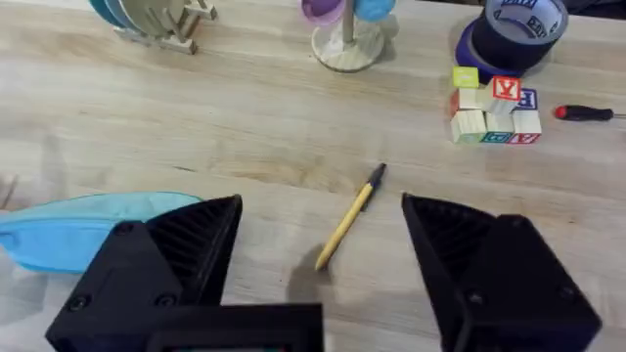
**Range to the purple tape roll at <465, 52>? (in centimetres)**
46.2

**In this image, is the spot at <143, 145> over 20 centimeters away from the camera?**
yes

**Estimate the camera's range to the yellow pen at <349, 215>. (in centimetres)**
40.7

